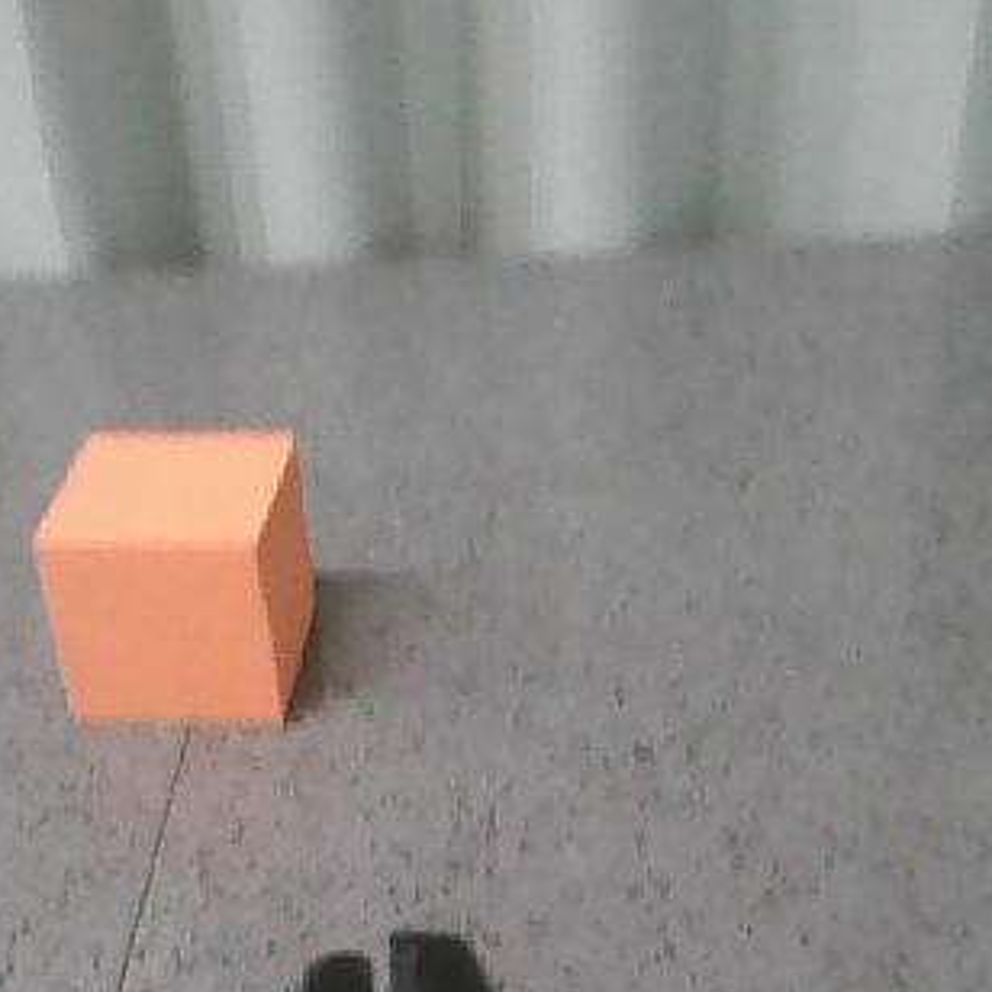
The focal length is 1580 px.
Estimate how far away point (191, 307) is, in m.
0.688
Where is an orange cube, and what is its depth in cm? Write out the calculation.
Pixel: (175, 568)
Edge pixels: (175, 433), (175, 719)
Size in pixels = 719 − 433 = 286 px
True size ≈ 8.2 cm
Depth = focal length × true size / size in pixels = 1580 × 8.2 / 286 = 45.3 cm
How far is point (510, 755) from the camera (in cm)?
42.2
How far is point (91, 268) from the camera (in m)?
0.736
